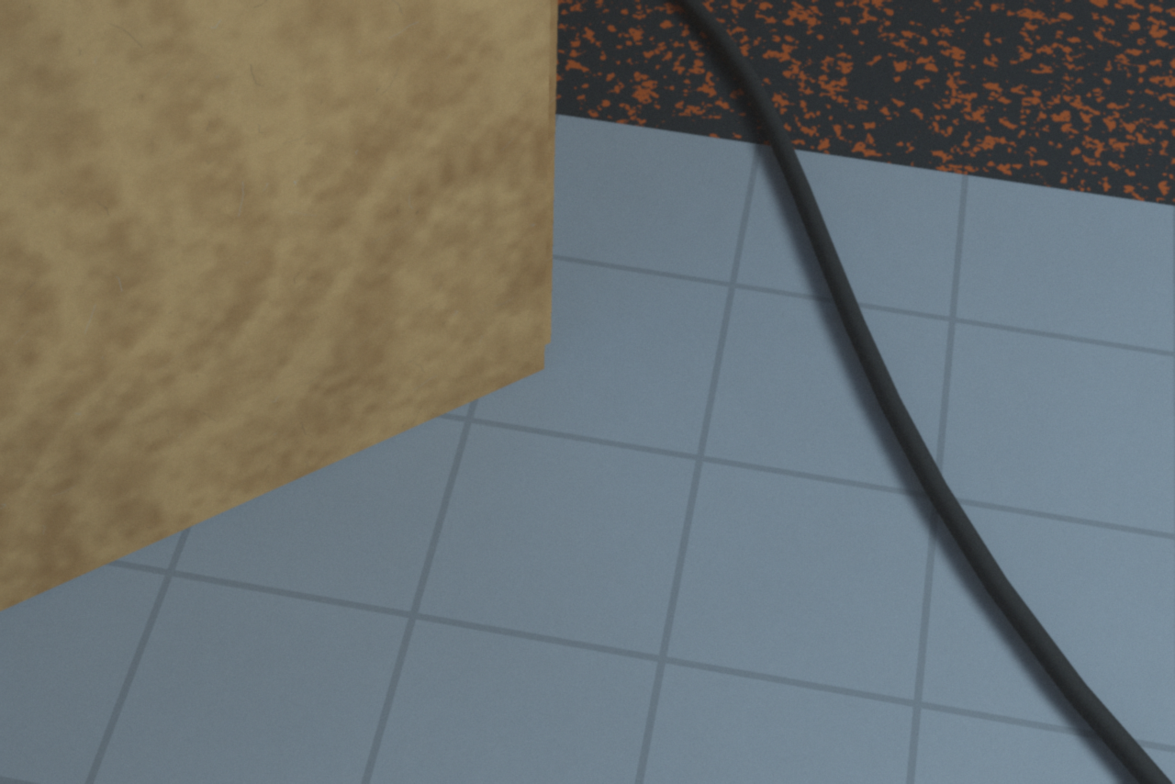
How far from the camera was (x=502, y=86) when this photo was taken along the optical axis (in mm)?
243

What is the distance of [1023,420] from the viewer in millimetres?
289

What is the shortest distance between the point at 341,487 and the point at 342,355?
0.077ft

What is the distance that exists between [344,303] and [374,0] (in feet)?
0.160

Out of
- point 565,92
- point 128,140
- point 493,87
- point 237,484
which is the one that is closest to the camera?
point 128,140

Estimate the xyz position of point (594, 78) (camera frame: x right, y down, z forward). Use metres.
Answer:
(0.001, -0.054, 0.333)

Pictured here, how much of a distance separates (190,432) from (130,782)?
0.046 m

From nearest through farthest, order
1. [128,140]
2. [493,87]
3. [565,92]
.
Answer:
[128,140]
[493,87]
[565,92]

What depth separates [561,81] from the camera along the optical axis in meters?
0.332

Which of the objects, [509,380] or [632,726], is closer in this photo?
[632,726]

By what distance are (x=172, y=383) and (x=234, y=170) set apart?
0.113 feet

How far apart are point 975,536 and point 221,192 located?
0.377 feet

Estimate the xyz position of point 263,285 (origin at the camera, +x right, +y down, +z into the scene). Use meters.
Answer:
(-0.041, -0.014, 0.245)

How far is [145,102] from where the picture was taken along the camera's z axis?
0.701 ft

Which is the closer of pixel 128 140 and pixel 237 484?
pixel 128 140

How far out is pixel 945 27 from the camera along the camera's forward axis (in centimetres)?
34.3

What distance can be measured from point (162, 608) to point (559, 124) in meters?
0.110

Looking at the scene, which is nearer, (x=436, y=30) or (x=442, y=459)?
(x=436, y=30)

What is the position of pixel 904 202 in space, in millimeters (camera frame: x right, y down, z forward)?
(52, -31, 317)

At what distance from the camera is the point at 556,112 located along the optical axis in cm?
32.7

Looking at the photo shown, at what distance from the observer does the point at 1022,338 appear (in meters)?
0.299

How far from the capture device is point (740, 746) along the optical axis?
0.254 meters

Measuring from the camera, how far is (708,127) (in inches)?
12.83
